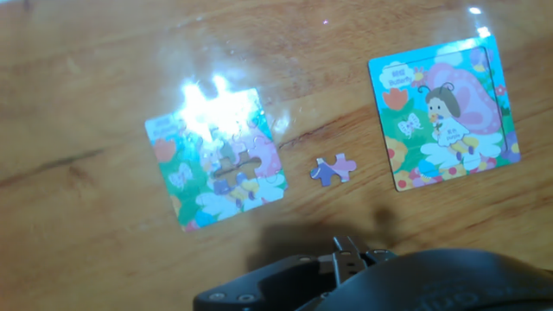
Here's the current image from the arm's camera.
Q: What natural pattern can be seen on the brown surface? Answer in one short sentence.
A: It has a wood grain pattern.
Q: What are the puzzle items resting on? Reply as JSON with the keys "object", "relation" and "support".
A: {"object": "puzzle items", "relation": "on", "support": "wooden table"}
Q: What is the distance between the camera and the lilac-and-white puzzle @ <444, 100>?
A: About 0.435 m.
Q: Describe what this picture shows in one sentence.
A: A dark gripper hovers over a wooden surface holding a partly assembled colourful puzzle, a loose puzzle piece and a framed board with a matching cartoon picture.
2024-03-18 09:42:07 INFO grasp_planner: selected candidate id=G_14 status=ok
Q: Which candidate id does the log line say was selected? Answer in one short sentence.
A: The selected candidate id was G_14.
